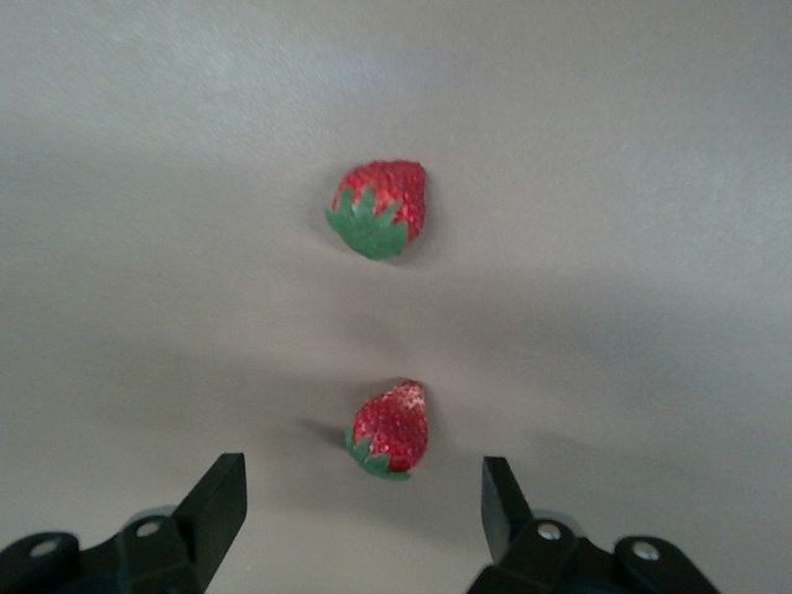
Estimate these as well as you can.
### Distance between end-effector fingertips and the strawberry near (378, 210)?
Around 8.8 cm, I'd say.

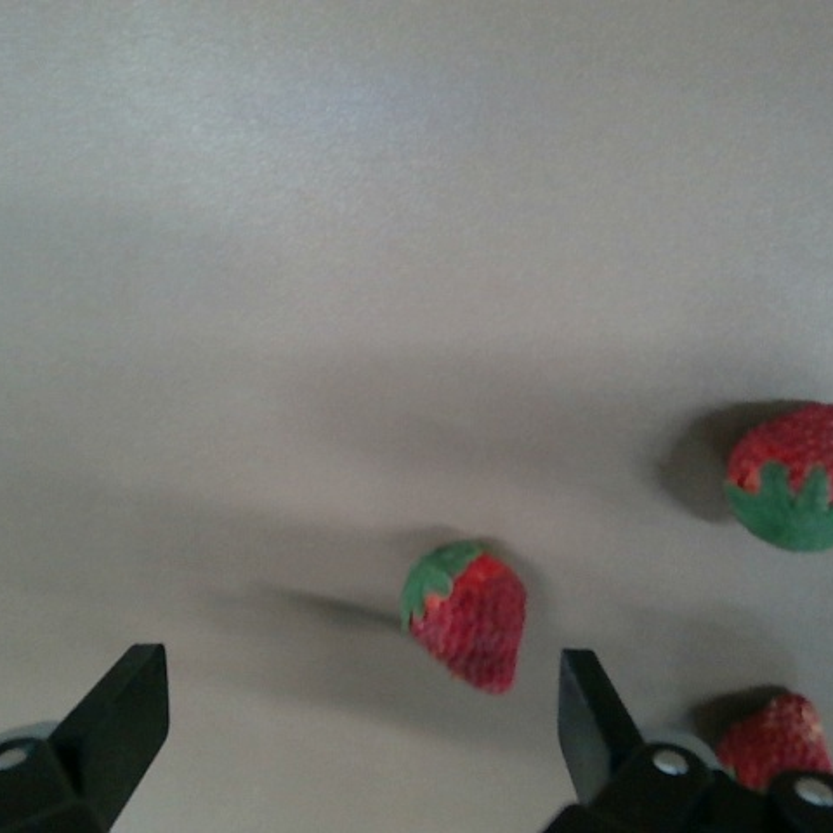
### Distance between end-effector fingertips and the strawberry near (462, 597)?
Around 2.8 cm, I'd say.

